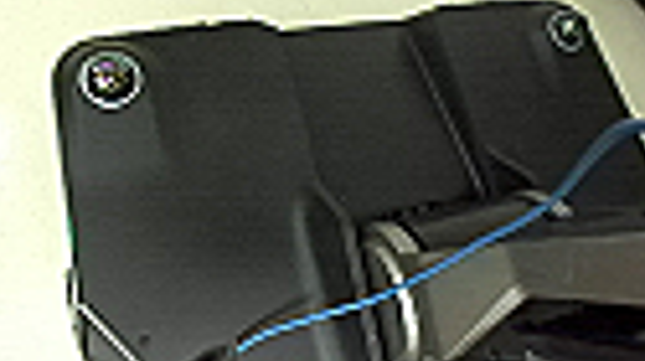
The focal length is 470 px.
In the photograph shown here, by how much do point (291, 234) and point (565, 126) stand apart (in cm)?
36.3

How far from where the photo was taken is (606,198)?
1.792ft

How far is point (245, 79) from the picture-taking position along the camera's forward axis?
0.454 metres

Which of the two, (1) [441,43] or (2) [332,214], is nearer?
(2) [332,214]

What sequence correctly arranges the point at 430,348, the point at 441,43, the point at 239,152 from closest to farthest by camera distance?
the point at 430,348 < the point at 239,152 < the point at 441,43

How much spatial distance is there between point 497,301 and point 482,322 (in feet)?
0.065

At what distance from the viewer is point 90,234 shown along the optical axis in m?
0.398

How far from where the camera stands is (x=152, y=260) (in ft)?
1.320

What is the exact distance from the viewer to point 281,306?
1.303 ft

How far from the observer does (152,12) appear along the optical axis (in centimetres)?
74.9

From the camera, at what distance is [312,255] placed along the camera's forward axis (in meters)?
0.412

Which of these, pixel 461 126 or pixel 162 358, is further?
pixel 461 126

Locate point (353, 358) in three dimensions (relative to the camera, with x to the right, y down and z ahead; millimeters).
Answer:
(24, 143, 383)

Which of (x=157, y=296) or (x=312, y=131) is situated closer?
(x=157, y=296)

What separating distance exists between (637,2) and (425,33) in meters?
0.793

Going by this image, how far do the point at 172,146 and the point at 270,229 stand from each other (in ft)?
0.389

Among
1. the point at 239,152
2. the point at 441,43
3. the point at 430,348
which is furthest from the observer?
the point at 441,43

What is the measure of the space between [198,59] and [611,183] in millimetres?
486

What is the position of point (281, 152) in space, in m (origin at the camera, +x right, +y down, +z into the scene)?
(-0.039, -0.027, 0.440)

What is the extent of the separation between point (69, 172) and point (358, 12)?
2.014 feet

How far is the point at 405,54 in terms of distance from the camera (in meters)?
0.569

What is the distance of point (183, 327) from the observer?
390 mm

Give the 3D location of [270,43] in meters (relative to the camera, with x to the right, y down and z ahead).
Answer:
(-0.053, -0.139, 0.469)
